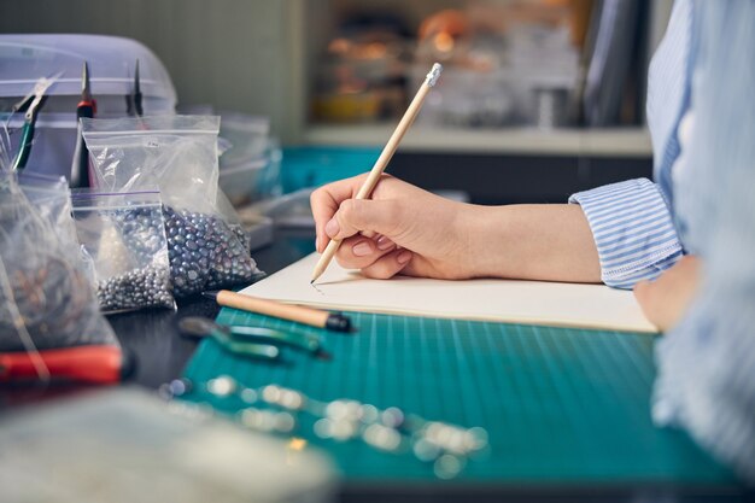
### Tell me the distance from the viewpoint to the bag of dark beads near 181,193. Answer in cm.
100.3cm.

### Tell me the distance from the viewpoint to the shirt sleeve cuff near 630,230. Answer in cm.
98.7cm.

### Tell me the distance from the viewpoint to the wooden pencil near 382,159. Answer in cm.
99.8cm.

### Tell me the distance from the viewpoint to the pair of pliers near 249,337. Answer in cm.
85.0cm.

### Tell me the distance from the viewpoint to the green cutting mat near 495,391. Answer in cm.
77.8cm.

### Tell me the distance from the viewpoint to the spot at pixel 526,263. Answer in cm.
100.1cm.

